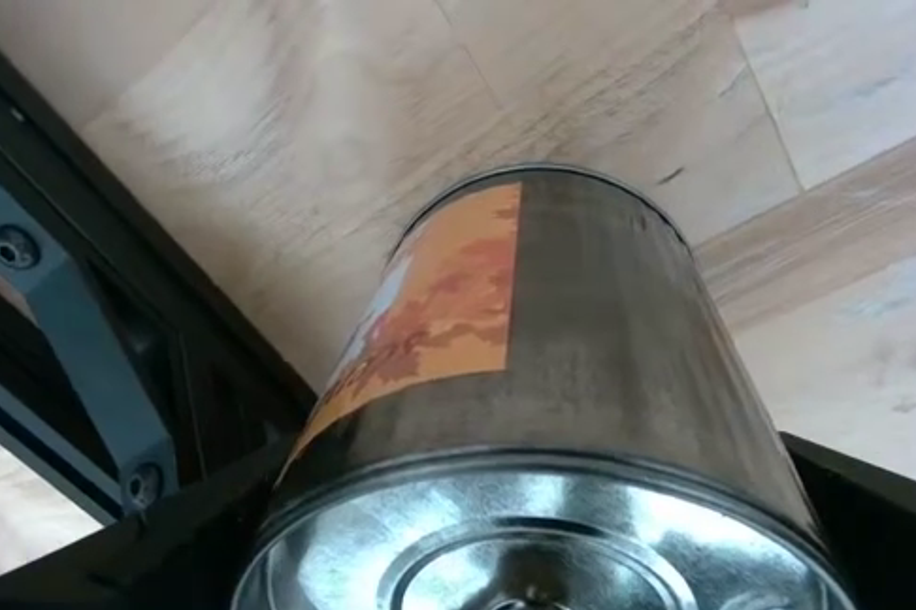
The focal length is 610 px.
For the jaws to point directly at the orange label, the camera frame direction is up.
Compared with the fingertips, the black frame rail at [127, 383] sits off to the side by eight centimetres to the left.
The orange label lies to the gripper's left.
